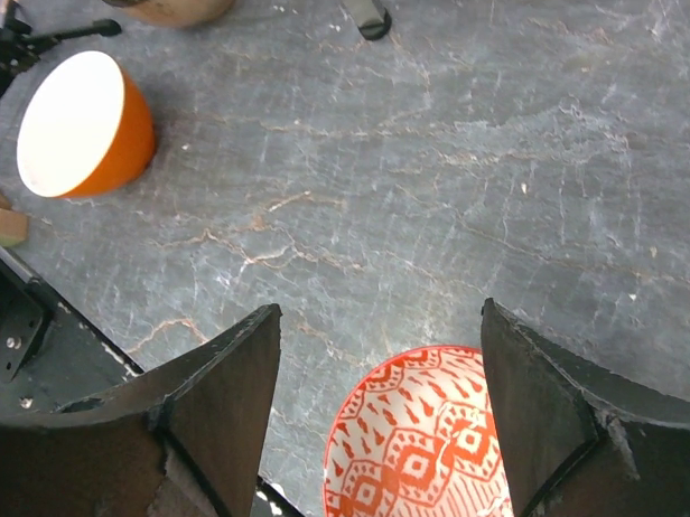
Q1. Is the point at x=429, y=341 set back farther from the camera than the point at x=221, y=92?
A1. no

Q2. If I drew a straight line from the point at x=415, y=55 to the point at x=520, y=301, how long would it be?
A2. 17.5cm

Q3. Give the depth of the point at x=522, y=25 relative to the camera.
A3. 28.2cm

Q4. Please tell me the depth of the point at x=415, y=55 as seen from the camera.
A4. 31.3cm

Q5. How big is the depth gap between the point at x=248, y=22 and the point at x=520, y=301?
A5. 14.7cm

